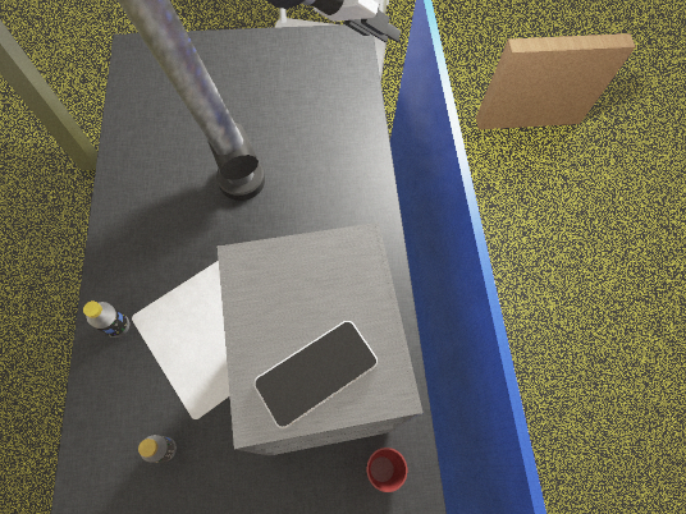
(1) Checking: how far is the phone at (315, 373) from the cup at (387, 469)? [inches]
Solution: ~17.6 inches
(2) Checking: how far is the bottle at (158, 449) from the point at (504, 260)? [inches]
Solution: ~61.3 inches
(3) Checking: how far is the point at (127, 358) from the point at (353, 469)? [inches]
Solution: ~20.5 inches
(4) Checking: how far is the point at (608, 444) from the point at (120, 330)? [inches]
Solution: ~65.9 inches
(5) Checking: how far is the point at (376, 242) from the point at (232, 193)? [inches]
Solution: ~22.2 inches
